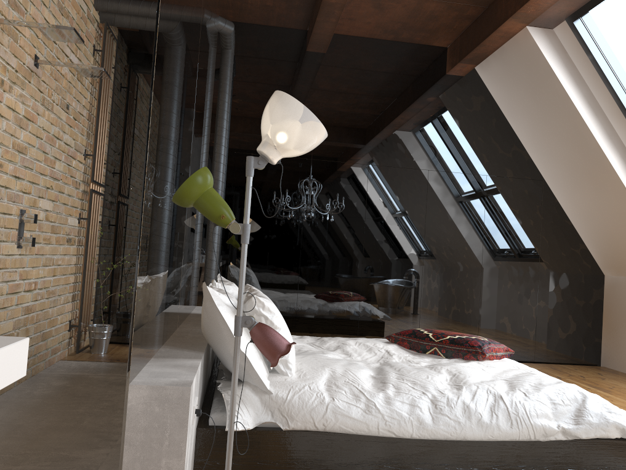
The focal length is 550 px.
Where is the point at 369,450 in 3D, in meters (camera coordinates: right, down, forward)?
(0.25, 0.97, 2.45)

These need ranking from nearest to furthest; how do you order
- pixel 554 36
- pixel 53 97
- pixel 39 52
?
pixel 39 52 → pixel 53 97 → pixel 554 36

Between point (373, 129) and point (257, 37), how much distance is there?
1.54m

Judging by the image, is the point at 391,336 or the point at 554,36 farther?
the point at 554,36

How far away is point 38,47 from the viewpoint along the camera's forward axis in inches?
139

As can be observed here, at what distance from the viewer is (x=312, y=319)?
18.6 ft

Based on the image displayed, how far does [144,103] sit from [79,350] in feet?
8.14

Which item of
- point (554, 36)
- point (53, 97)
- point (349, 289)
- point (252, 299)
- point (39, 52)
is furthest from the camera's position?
point (349, 289)

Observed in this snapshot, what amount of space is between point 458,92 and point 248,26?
2362mm

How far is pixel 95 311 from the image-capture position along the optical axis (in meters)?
5.09

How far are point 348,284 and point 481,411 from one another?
323 cm

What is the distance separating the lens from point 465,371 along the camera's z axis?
9.68 feet

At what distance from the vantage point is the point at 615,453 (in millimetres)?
2605

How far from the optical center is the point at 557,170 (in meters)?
5.75

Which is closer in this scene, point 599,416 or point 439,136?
point 599,416

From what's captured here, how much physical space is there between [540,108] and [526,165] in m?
0.80

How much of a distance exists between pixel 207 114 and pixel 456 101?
9.67 ft

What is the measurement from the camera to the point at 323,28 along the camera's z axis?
516 centimetres

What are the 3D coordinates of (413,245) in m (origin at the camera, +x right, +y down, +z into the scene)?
(1.07, 0.11, 5.83)

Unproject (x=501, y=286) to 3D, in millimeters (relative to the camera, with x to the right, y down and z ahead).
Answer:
(2051, 556, 5944)

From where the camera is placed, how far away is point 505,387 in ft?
9.10

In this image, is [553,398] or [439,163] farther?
[439,163]

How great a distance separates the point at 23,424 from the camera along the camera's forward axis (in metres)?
2.85
